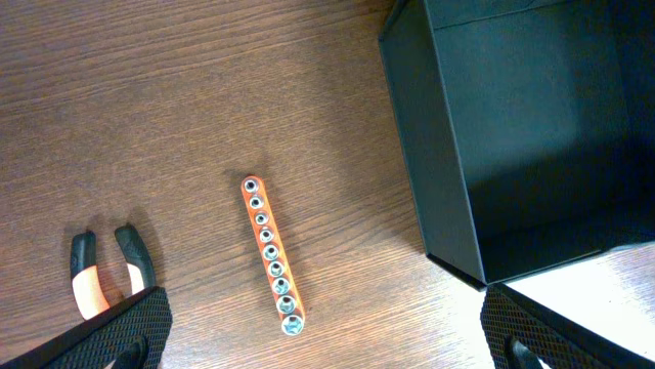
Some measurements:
<question>fingertips to the orange socket rail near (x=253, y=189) under 10 centimetres? Answer yes or no.</question>
<answer>No.</answer>
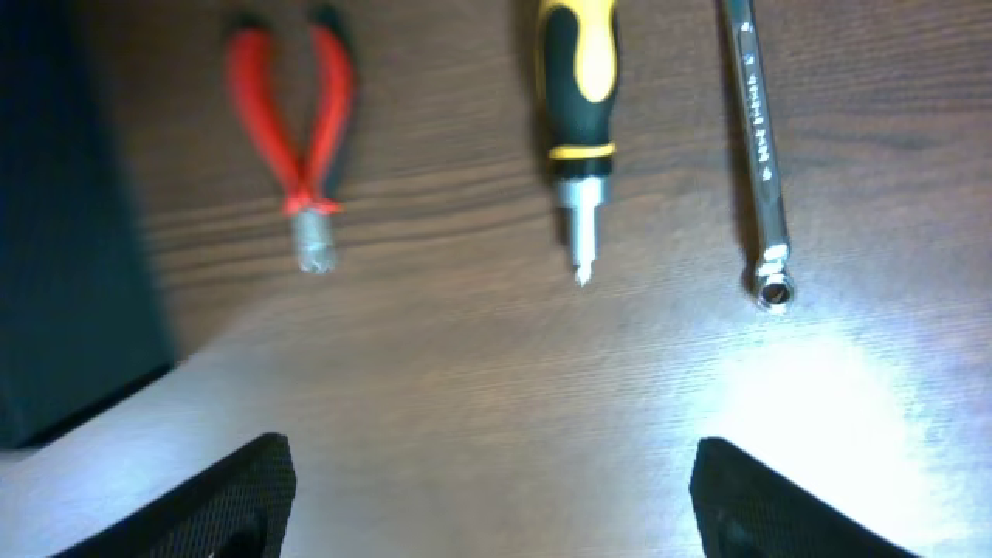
<question>fingertips to the black-and-yellow screwdriver under 7 centimetres? Answer yes or no.</question>
<answer>No.</answer>
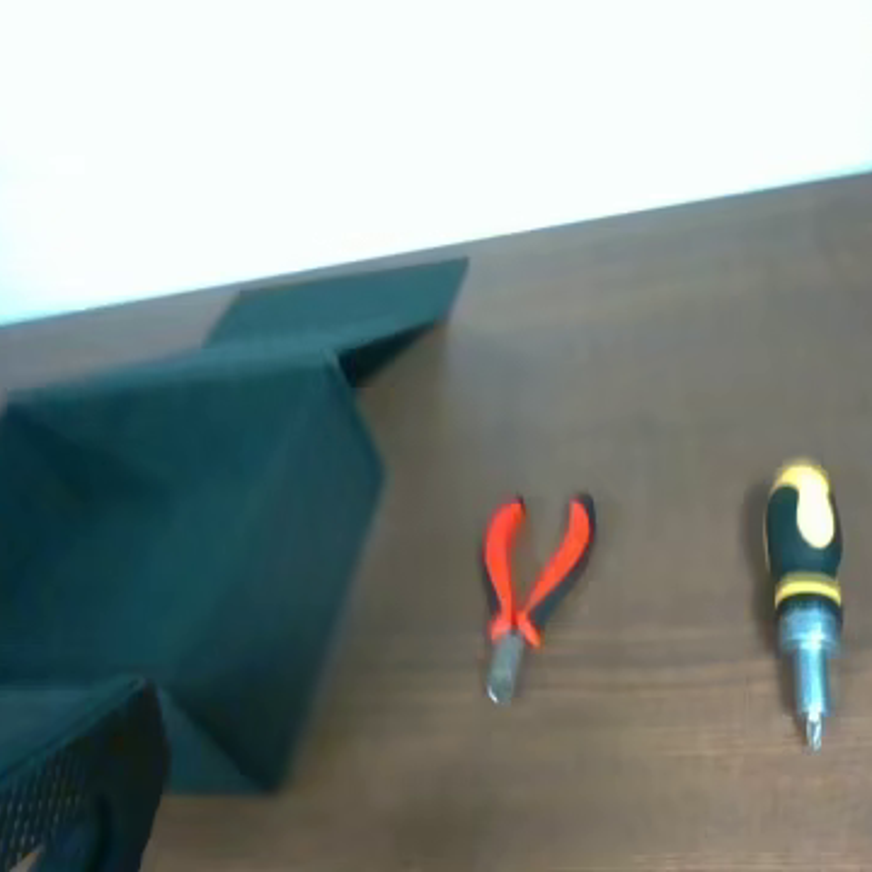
<question>fingertips to the black-and-yellow screwdriver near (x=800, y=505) under 54 centimetres? Answer yes or no.</question>
<answer>Yes.</answer>
